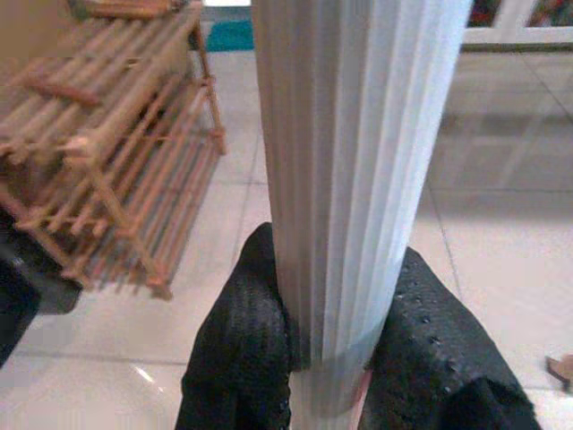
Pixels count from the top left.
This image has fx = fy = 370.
Straight-line distance, the surface at (182, 135) to the surface at (529, 343) in millimetres? 871 mm
From the viewpoint of this shot, is the surface at (182, 135) under 2000 mm away? True or false? true
Let me know the depth of the surface at (110, 246). Use millimetres. 915 mm
For this image, is the surface at (56, 328) less than 400 mm away from the camera? True or false? false
What depth does the camera see the surface at (529, 343) at in millimetres? 764 mm
Roughly how far is the surface at (110, 246) from the surface at (206, 156) in the actual scene in millimetres? 389 mm
